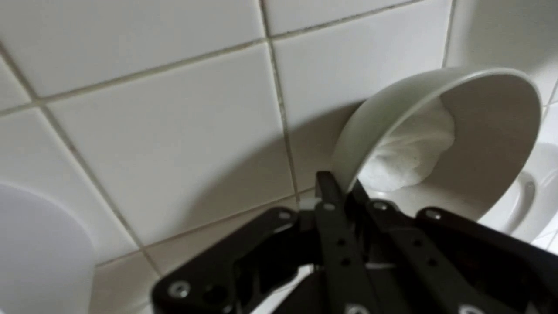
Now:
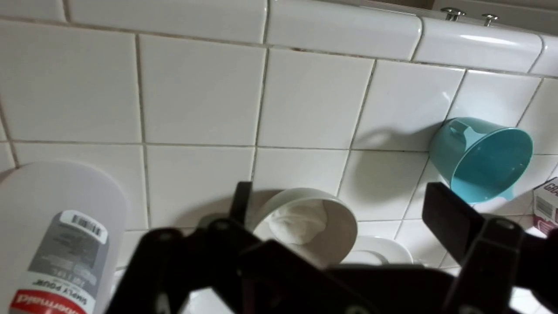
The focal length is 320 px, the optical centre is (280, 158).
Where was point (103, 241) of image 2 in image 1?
out of view
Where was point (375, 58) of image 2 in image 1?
out of view
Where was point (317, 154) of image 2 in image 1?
[393, 16]
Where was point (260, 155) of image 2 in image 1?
[282, 56]
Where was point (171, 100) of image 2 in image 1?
out of view
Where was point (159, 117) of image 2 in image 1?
[35, 28]
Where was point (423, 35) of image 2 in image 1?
out of view
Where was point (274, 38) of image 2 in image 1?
out of view
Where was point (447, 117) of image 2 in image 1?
out of view
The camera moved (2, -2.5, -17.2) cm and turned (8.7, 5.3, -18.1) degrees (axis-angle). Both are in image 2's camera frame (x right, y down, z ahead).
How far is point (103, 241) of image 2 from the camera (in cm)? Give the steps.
In image 1: out of view, so can't triangulate
Estimated depth: about 25.8 cm
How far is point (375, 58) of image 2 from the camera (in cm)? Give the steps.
In image 1: out of view, so can't triangulate
Estimated depth: about 31.8 cm
